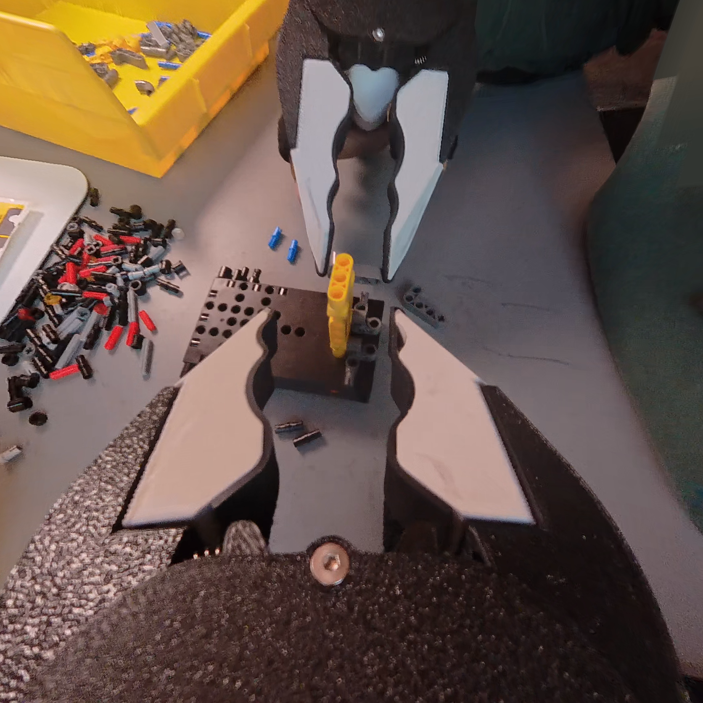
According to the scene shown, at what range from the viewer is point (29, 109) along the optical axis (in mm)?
244

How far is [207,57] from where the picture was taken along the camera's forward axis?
244 mm

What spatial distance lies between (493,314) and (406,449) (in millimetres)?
175

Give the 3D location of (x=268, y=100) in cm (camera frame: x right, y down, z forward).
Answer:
(-7.7, -23.0, 30.7)

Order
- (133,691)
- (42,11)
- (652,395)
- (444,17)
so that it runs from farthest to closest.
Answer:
(42,11), (652,395), (444,17), (133,691)

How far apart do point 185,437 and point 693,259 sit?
0.26 m

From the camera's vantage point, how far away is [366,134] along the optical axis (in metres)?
0.22

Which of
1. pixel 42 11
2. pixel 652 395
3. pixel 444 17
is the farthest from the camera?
pixel 42 11

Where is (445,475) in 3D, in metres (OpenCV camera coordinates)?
(0.019, 0.026, 0.071)

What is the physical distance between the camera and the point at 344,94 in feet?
0.55

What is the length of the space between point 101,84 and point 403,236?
19.6cm

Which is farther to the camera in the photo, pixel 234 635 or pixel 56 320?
pixel 56 320

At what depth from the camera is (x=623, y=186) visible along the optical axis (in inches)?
8.73

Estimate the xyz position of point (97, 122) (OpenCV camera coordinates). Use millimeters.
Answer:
(-175, -158, 225)

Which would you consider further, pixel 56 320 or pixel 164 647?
pixel 56 320

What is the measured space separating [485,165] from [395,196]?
0.15m

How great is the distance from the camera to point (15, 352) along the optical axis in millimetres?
203

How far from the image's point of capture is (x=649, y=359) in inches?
8.03

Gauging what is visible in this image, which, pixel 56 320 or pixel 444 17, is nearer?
pixel 444 17

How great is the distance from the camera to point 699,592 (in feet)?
0.55

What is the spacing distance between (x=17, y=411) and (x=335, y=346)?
193 mm

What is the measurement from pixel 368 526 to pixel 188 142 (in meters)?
0.32

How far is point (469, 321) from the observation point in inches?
8.77
